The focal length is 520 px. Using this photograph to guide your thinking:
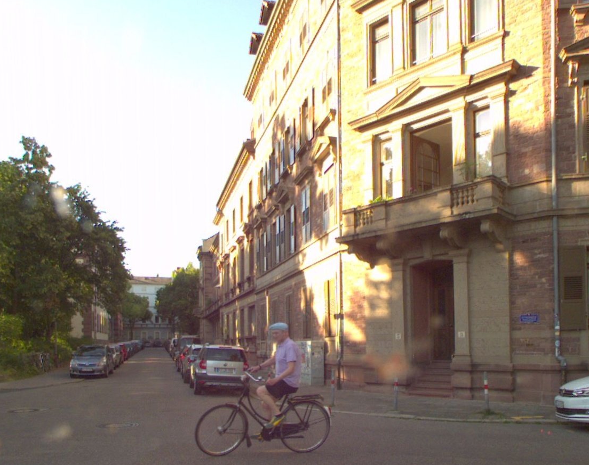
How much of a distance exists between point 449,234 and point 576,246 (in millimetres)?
2924

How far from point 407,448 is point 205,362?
9975 millimetres

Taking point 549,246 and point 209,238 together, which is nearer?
point 549,246

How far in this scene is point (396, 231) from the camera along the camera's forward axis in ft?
48.8

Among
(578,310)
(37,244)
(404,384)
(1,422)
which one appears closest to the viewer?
(1,422)

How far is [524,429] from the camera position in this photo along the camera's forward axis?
30.1ft

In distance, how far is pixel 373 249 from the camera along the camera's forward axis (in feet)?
54.4

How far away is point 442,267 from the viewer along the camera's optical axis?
16.6 metres

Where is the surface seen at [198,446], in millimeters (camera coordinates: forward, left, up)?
(6883, 1384, -2984)

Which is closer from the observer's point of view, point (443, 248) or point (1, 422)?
point (1, 422)

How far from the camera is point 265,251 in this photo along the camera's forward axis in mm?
28618

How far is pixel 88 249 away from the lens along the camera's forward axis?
31430mm

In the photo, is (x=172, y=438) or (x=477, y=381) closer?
(x=172, y=438)

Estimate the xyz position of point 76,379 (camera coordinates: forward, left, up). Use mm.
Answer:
(22442, 10052, -6596)

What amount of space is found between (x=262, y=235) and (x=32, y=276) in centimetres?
1316

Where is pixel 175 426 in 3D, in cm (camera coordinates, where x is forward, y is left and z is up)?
(874, 215, -342)

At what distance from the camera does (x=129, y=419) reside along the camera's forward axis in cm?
967

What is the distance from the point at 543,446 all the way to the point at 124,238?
30820 mm

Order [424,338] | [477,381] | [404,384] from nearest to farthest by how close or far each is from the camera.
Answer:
[477,381] → [404,384] → [424,338]

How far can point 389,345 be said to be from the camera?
51.4 ft

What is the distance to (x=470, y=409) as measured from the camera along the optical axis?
11.8m

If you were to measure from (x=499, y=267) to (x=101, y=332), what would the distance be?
61.5m

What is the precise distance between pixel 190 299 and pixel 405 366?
65784 millimetres
